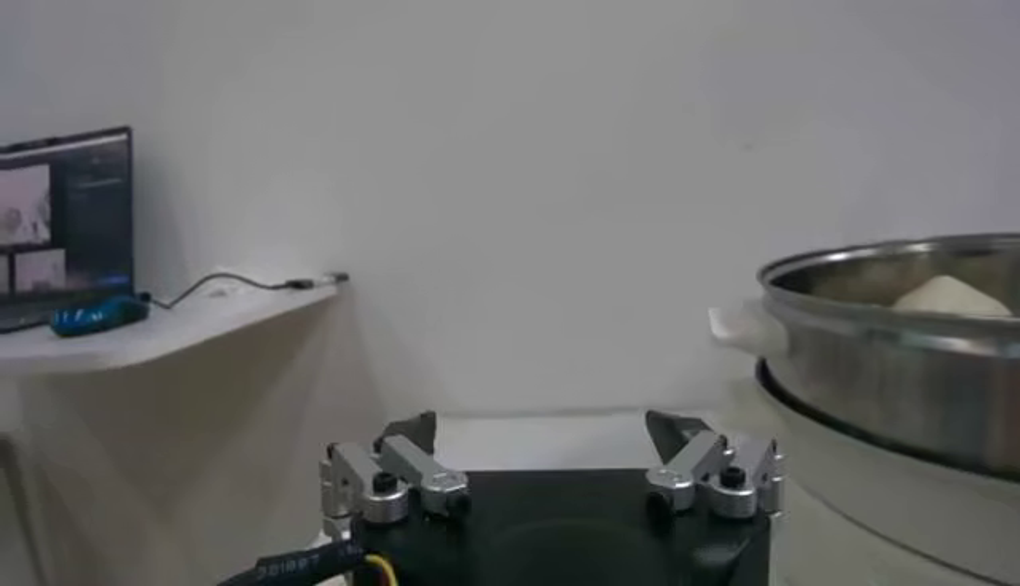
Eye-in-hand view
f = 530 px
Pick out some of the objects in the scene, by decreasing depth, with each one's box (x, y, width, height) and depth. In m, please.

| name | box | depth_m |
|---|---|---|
| black laptop | [0, 127, 134, 206] | 0.734 |
| blue computer mouse | [51, 295, 99, 43] | 0.499 |
| white electric cooker | [709, 234, 311, 350] | 0.255 |
| stainless steel steamer basket | [712, 234, 308, 247] | 0.236 |

